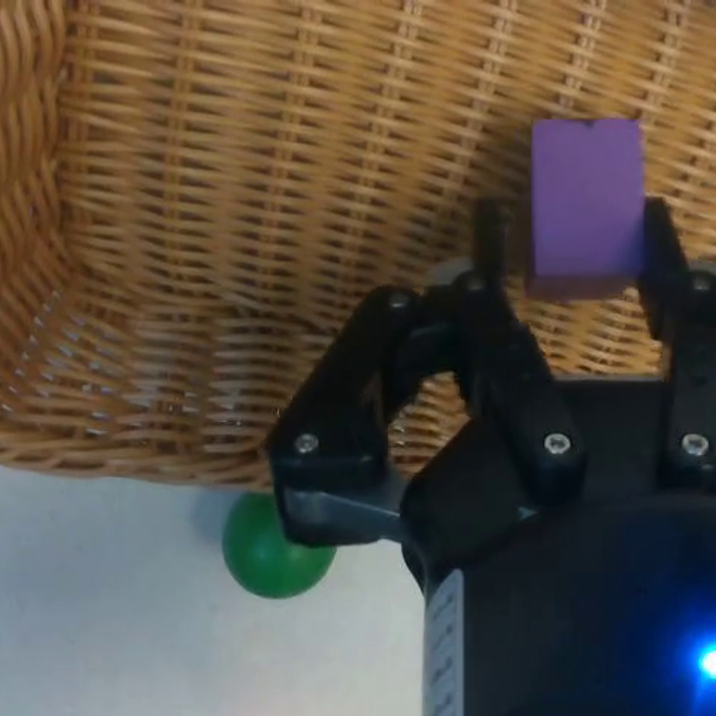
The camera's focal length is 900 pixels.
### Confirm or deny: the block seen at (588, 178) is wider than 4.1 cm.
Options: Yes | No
No

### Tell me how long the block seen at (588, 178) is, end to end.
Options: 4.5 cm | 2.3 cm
4.5 cm

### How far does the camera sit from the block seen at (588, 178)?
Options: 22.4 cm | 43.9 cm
22.4 cm

